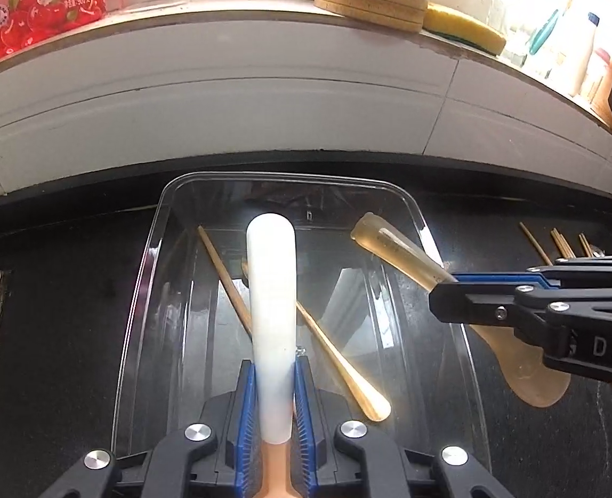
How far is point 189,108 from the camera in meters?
0.241

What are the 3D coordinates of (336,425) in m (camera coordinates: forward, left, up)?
(0.081, -0.010, -0.048)

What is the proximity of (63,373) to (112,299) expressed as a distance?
0.230 feet

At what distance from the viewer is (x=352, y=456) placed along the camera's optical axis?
0.227 feet

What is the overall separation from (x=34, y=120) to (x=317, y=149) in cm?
26.3

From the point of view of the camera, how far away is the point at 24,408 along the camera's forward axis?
14.6 centimetres

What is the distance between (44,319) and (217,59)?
245 mm

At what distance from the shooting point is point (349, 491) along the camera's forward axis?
2.43 inches

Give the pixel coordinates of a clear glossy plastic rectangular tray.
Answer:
[455, 332]

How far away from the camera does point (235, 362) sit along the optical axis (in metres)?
0.202

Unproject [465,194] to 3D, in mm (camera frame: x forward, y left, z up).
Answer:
(378, -202, 73)

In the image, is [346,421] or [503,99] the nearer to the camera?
[346,421]

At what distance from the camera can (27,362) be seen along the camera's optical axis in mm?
168

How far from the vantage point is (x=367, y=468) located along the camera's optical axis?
0.061m

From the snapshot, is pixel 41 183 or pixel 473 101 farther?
pixel 473 101

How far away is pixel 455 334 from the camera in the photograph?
0.197 m

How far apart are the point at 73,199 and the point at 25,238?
69 millimetres

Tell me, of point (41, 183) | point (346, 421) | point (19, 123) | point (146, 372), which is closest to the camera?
point (346, 421)
